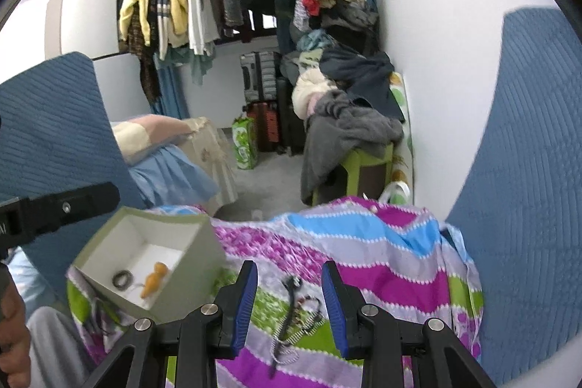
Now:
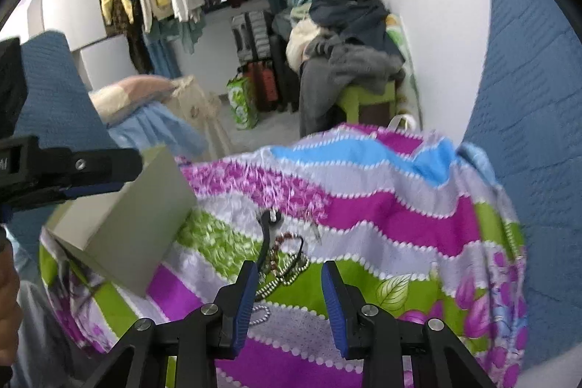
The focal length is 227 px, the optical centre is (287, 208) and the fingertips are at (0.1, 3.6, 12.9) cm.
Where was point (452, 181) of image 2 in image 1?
[434, 256]
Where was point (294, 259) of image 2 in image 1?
[314, 317]
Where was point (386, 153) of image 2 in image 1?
[384, 230]
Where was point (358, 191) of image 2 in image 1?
[361, 262]
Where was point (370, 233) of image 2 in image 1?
[370, 297]
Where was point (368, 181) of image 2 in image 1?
[369, 253]
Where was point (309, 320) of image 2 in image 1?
[329, 359]
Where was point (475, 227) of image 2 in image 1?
[447, 293]
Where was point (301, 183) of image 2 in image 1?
[317, 254]
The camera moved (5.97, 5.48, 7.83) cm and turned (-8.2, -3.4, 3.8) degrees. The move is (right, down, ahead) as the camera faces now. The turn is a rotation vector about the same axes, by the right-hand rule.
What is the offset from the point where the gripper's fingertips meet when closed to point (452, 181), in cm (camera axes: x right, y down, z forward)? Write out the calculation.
Match in image 1: (434, 256)
Lens distortion: too large to triangulate
Estimated depth ≈ 24.1 cm
Right of the camera ≈ 22.1 cm
Down from the camera ≈ -3.6 cm
Offset = (right, down, depth) - fingertips = (22.1, -3.6, 24.1) - (0.1, 3.6, 12.9) = (22.0, -7.2, 11.2) cm
Between the fingers? no
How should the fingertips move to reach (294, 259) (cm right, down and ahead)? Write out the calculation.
Match in image 1: (314, 317)
Lens distortion: too large to triangulate
Estimated depth ≈ 24.1 cm
Right of the camera ≈ 0.9 cm
Down from the camera ≈ 5.6 cm
Offset = (right, down, depth) - fingertips = (0.9, 5.6, 24.1) - (0.1, 3.6, 12.9) = (0.8, 2.0, 11.2) cm
Between the fingers? no
